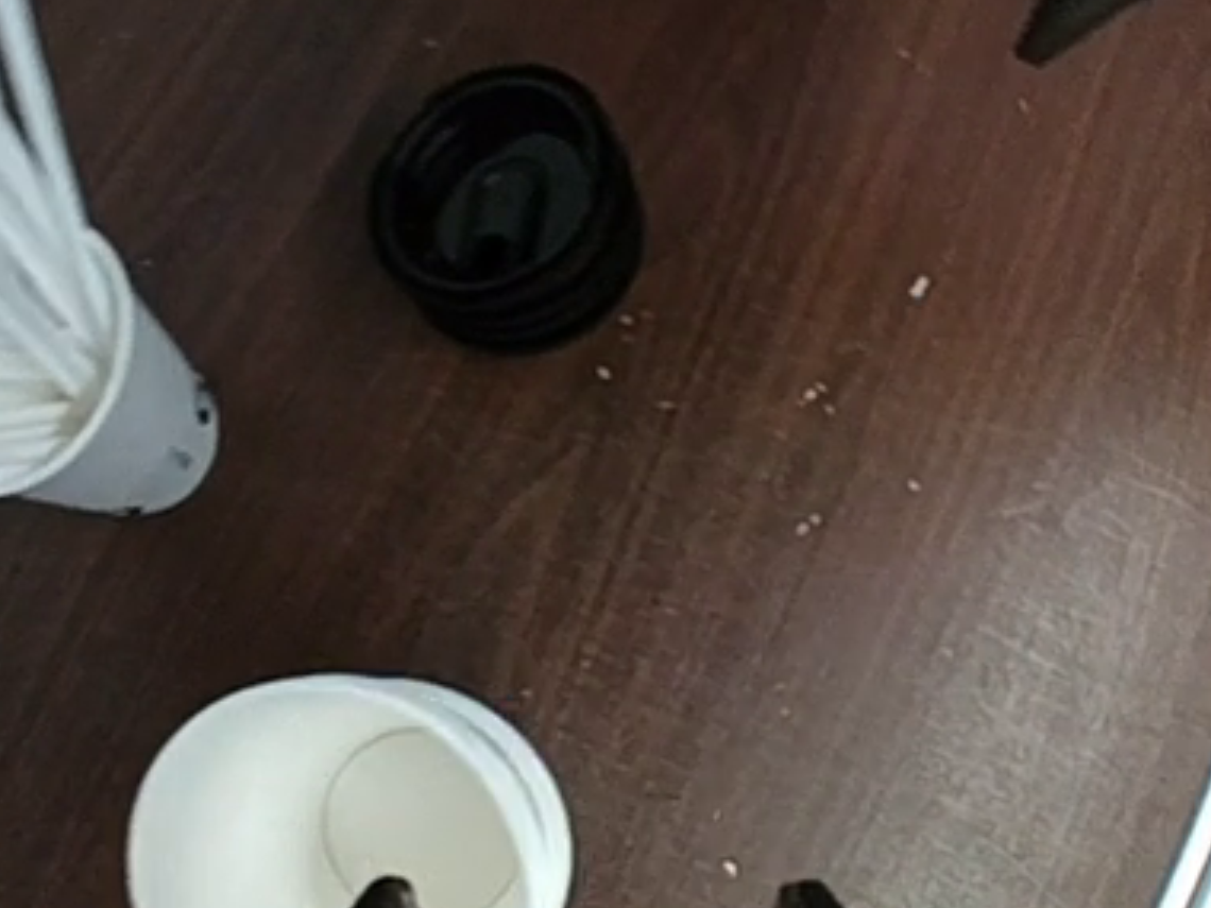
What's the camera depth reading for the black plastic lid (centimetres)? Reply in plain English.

From where the picture was taken, the black plastic lid is about 35.7 centimeters away.

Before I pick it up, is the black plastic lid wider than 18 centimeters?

no

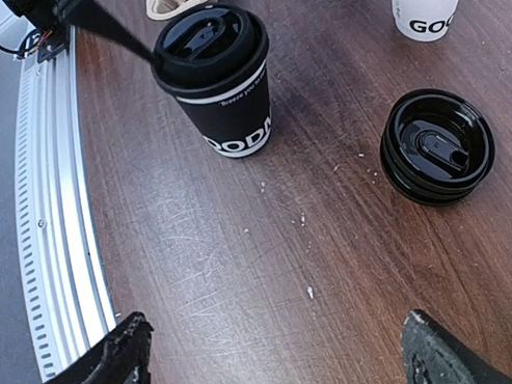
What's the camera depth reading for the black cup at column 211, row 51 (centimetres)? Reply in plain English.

From where the picture was taken, the black cup at column 211, row 51 is about 23.3 centimeters away.

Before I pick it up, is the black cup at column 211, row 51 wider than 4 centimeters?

yes

